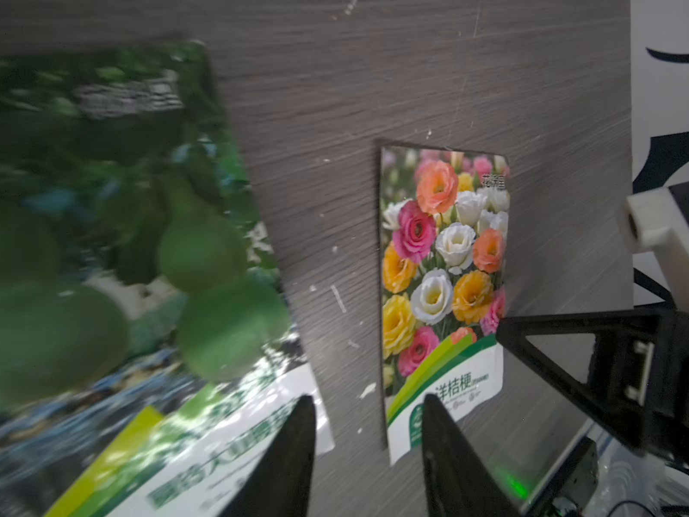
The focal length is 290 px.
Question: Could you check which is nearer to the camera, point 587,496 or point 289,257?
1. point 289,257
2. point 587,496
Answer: 1. point 289,257

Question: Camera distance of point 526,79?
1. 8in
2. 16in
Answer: 1. 8in

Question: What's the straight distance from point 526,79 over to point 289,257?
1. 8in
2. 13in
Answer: 1. 8in

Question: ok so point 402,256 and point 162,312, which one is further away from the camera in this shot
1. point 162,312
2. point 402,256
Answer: 2. point 402,256

